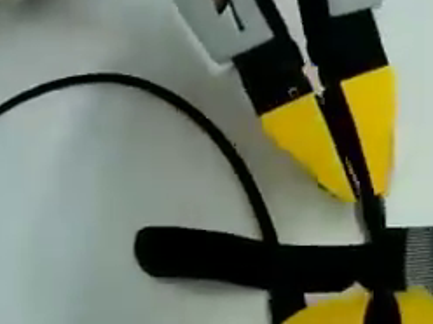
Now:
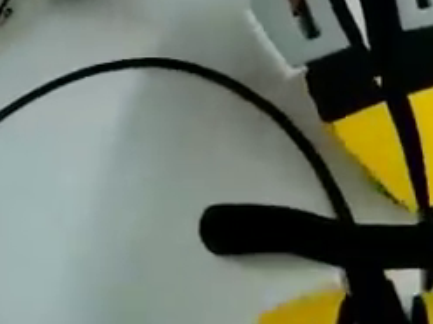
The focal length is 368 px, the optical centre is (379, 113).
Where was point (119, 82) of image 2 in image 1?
[69, 99]
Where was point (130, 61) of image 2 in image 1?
[79, 77]
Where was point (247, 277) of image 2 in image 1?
[183, 299]
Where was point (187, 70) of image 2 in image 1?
[133, 85]
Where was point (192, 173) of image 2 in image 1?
[133, 192]
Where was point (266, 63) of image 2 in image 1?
[209, 75]
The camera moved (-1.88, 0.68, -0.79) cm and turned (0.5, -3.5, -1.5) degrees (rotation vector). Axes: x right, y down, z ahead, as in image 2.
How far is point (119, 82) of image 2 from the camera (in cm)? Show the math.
In image 1: (69, 99)
Lens distortion: too large to triangulate
Depth ≈ 18.3 cm
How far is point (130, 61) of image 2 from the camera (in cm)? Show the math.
In image 1: (79, 77)
Lens distortion: too large to triangulate
Depth ≈ 19.4 cm
